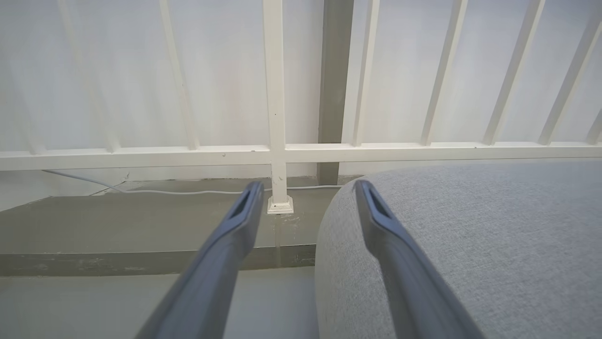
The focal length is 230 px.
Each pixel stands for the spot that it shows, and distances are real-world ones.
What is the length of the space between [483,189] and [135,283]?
26.97 inches

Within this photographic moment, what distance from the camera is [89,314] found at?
17.69 inches

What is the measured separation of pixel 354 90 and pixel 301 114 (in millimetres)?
195

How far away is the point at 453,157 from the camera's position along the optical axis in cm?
61.6

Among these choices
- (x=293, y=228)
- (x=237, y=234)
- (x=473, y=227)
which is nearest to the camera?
(x=237, y=234)

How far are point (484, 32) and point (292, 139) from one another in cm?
71.7

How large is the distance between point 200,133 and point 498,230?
0.816 meters

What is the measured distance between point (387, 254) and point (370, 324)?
13.5 centimetres

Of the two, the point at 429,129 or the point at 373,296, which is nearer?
the point at 373,296

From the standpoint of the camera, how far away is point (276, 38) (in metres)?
0.466

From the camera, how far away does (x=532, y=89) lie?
2.581 feet

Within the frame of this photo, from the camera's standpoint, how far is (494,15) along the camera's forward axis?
2.254 feet

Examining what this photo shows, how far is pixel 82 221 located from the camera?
59.6 centimetres

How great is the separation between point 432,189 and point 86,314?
680 millimetres

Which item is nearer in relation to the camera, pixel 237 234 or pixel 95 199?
pixel 237 234

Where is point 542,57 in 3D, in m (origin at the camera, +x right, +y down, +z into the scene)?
(0.823, -0.375, 0.734)

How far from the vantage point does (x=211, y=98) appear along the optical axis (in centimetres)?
75.0

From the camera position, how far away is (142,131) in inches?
30.77

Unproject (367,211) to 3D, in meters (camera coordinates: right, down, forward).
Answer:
(0.026, 0.017, 0.090)

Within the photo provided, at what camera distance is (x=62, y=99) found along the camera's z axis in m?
0.679

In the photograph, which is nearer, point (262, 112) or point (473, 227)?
point (473, 227)

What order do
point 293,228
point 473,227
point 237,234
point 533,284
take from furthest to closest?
point 293,228
point 473,227
point 533,284
point 237,234

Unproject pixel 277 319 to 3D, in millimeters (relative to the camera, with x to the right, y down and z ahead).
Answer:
(-46, 304, 456)
